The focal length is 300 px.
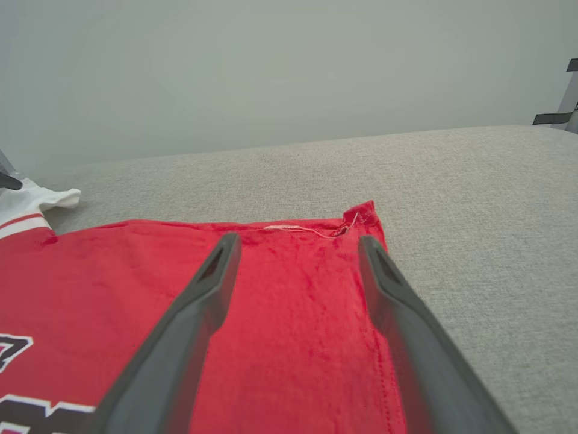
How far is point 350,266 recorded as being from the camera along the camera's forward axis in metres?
0.18

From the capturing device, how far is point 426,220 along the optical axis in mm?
215

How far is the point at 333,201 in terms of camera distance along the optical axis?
0.791ft

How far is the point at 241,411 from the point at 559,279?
0.19 metres

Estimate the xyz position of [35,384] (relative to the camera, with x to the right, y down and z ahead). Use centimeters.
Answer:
(-13.1, 8.6, 14.7)

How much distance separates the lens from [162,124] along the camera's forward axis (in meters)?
0.55

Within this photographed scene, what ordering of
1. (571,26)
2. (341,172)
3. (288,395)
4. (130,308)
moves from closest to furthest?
(288,395), (130,308), (341,172), (571,26)

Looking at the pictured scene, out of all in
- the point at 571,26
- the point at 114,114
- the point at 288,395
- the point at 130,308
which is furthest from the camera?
the point at 114,114

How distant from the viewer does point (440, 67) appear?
448 mm

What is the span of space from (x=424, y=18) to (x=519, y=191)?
1.029 ft

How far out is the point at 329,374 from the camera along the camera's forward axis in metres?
0.14

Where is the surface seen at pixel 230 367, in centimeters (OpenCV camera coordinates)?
(-2.8, 7.4, 14.4)

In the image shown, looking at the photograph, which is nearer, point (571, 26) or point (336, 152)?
point (336, 152)

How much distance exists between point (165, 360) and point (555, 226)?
0.26 meters

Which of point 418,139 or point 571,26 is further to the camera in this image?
point 571,26

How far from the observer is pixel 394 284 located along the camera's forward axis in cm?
8.4

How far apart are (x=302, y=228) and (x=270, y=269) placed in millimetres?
38

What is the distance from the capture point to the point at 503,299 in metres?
0.16

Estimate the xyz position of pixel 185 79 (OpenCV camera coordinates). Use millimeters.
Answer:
(-175, -231, 495)

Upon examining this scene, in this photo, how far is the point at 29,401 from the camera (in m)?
0.14

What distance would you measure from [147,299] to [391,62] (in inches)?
18.29

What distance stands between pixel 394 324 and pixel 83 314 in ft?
0.60

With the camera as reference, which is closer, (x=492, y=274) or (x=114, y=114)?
(x=492, y=274)
